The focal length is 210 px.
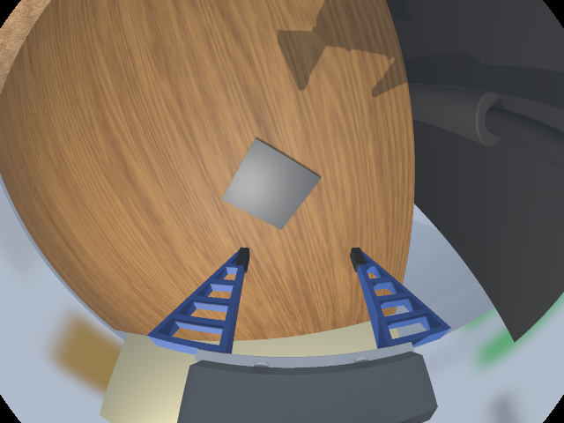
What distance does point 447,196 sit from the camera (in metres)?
0.547

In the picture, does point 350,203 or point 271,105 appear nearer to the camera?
point 271,105

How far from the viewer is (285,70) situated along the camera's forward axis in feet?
0.637

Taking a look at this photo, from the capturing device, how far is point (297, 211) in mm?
290

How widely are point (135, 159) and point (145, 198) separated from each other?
6.4cm

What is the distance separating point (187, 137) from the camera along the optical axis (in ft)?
0.765

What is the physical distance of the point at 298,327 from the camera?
46.7 cm

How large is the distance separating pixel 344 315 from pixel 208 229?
36.9 cm

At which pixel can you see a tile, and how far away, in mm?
(270,185), 265 mm

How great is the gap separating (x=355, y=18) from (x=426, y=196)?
0.741 metres

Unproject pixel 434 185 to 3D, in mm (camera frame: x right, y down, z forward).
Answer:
(552, -94, 611)

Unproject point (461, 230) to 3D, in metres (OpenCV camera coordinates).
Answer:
(0.572, 0.060, 0.493)

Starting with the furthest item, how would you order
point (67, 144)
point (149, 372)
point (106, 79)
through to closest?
point (149, 372) > point (67, 144) > point (106, 79)

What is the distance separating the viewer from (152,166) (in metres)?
0.251

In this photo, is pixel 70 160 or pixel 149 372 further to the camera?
pixel 149 372

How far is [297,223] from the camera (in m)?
0.300

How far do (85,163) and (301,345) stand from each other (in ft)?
2.280

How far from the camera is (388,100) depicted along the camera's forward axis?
0.679ft
